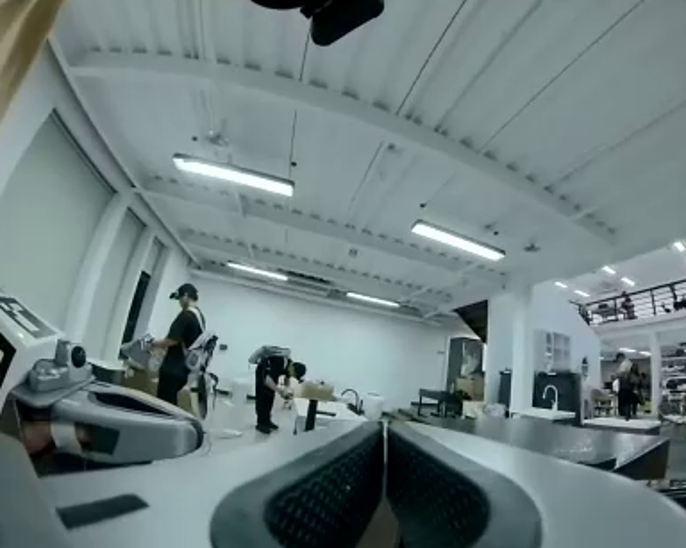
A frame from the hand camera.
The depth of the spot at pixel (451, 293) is 421.3 cm.
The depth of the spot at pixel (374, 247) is 349.7 cm.
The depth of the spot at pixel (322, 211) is 323.4 cm.
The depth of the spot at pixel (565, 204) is 194.1 cm.
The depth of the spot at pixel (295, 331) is 451.9 cm.
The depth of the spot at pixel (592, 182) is 165.3 cm.
